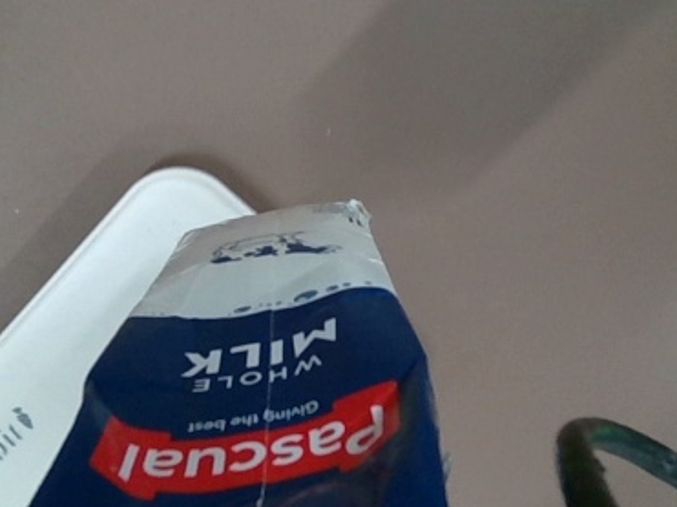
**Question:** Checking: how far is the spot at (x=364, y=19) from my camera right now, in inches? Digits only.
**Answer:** 14.4

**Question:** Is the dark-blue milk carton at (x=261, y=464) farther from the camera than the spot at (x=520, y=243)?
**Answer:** No.

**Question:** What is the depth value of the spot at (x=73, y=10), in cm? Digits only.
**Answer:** 34.3

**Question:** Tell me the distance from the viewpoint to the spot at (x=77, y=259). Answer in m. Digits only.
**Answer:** 0.384

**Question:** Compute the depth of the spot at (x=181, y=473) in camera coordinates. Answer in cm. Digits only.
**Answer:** 11.8

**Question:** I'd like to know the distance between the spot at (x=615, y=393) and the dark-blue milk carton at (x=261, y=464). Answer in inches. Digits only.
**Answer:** 16.4

